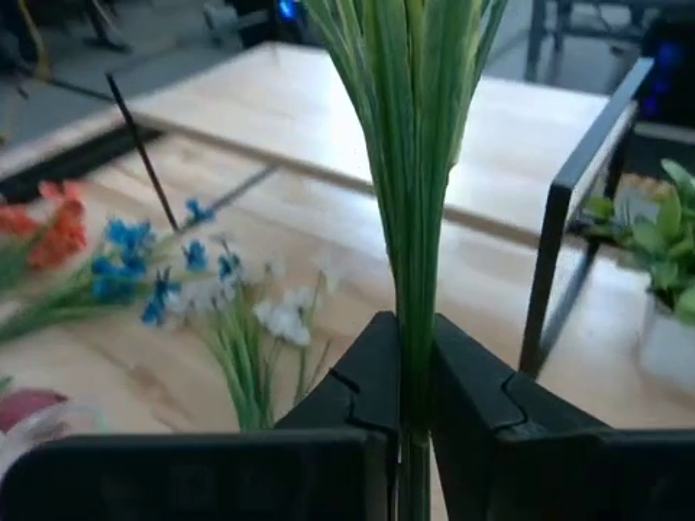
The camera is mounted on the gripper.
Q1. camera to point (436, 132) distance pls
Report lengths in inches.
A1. 3.5 inches

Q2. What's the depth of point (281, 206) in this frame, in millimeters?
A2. 551 millimeters

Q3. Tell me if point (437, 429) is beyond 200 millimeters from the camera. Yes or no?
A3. no

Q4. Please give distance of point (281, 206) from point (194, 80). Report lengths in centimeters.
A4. 15.8 centimeters

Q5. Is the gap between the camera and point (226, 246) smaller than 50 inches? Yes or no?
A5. yes

